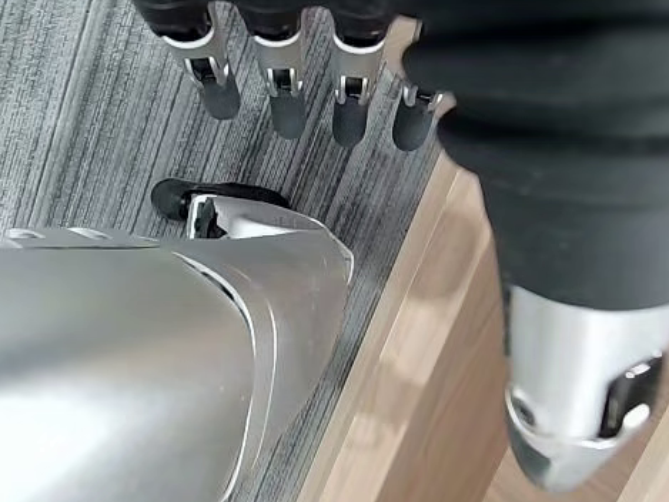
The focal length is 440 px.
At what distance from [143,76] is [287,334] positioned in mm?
467

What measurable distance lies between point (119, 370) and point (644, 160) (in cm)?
11.4

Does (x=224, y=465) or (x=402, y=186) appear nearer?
(x=224, y=465)

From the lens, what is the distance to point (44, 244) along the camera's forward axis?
0.454ft

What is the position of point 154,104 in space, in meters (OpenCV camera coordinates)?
(-0.222, -0.181, 0.541)

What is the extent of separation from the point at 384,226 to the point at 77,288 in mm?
580

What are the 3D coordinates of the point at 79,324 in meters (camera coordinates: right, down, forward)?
(-0.065, 0.019, 0.111)

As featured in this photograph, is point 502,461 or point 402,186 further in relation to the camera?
point 502,461

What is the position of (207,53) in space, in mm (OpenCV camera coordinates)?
(-41, -64, 142)

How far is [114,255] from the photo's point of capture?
145 mm

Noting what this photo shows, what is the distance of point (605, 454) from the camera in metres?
0.09

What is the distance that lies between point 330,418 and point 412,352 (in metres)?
0.18

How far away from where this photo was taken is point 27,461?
89mm

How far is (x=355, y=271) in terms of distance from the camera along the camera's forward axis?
68.5 cm

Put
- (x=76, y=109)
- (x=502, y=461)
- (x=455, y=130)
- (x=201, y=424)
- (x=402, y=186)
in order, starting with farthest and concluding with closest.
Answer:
(x=502, y=461), (x=402, y=186), (x=76, y=109), (x=201, y=424), (x=455, y=130)

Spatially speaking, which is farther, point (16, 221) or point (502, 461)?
point (502, 461)

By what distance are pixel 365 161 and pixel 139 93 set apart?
30.9cm

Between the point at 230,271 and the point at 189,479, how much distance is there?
0.07 meters

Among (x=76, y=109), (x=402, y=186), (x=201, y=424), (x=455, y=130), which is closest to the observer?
(x=455, y=130)

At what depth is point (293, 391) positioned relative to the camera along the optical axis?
0.670ft

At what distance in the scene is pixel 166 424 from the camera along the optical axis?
0.12 meters

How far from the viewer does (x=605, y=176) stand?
52 millimetres

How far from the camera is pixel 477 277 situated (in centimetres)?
68.9
